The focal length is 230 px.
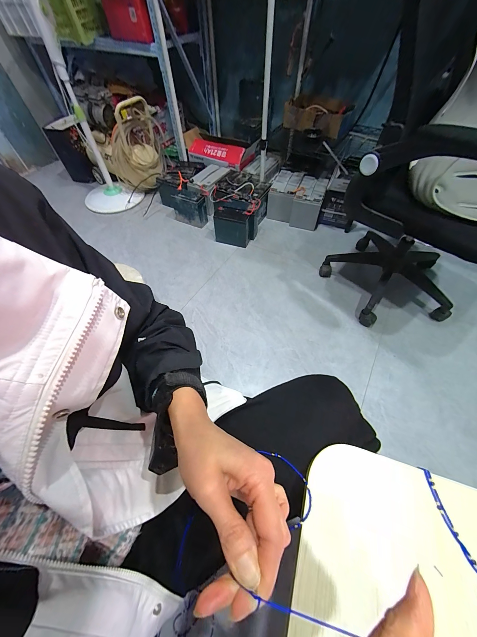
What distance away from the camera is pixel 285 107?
4.172ft

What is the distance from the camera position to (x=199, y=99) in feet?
5.017

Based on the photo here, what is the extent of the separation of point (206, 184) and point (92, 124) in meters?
0.802

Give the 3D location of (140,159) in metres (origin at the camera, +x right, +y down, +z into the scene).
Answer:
(-0.588, -0.958, 1.410)

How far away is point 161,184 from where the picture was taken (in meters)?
1.425

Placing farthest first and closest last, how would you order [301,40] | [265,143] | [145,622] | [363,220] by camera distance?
[265,143] → [301,40] → [363,220] → [145,622]

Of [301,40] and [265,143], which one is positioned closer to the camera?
[301,40]

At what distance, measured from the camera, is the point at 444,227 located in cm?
66.3

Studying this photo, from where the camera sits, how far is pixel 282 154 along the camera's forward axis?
145.3cm

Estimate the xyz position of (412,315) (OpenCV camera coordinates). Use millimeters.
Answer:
(753, -15, 1016)

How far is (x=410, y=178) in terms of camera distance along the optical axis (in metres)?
0.659

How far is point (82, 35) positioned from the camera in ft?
4.133

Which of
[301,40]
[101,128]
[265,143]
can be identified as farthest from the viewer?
[101,128]

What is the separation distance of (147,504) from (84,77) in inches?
92.75

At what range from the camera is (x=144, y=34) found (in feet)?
3.810

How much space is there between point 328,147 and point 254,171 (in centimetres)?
45.4

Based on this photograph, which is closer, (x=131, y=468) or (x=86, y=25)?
(x=131, y=468)

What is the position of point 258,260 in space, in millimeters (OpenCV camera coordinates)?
(104, -306, 1240)

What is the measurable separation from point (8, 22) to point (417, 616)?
8.726 ft

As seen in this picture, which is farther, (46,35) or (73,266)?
(46,35)

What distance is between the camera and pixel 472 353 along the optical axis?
91.5 centimetres

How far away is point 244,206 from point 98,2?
4.428 feet

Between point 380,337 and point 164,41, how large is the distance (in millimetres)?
1709
